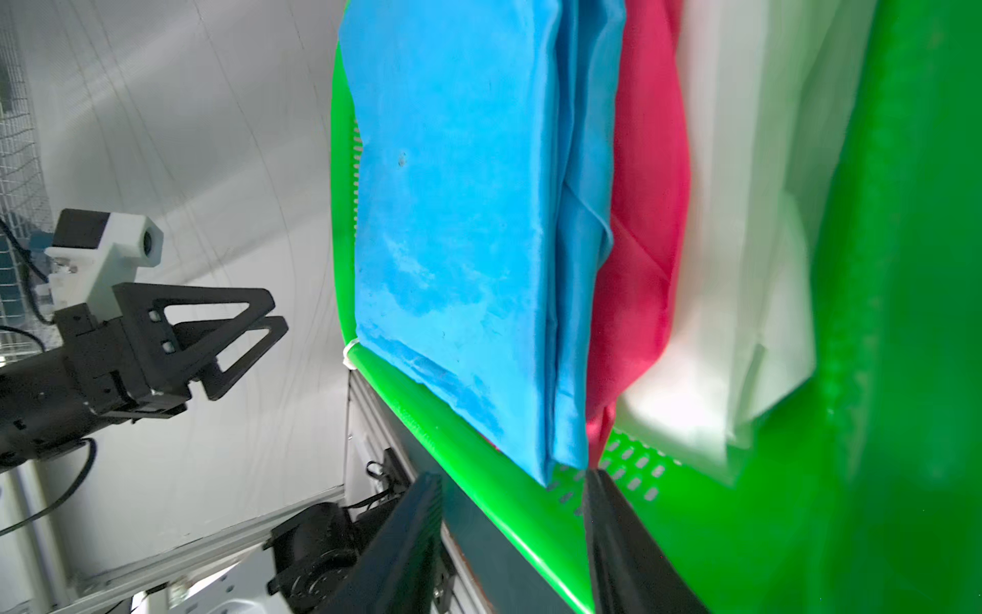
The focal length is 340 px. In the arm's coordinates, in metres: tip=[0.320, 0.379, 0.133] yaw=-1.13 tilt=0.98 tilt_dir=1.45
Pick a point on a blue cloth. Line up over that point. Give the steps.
Blue cloth: at (486, 113)
Where the gripper would land: (654, 435)
Offset right in the image: about -0.039 m
Offset up in the image: about 0.120 m
Image right, in the arm's axes = (cos(yaw), sin(yaw)) = (cos(-1.13), sin(-1.13)) = (0.427, -0.904)
Image up, in the arm's axes = (-sin(yaw), cos(yaw)) = (0.904, 0.427)
Move = offset right * image right + offset up * image up = -0.039 * (0.427, -0.904) + 0.120 * (0.904, 0.427) = (0.092, 0.086) m
Target = tip + move = (0.320, 0.379) + (0.092, 0.086) = (0.412, 0.465) m
Length of the move = sqrt(0.092^2 + 0.086^2) = 0.126 m
Already lined up (within 0.02 m)? 0.126 >= 0.02, so no
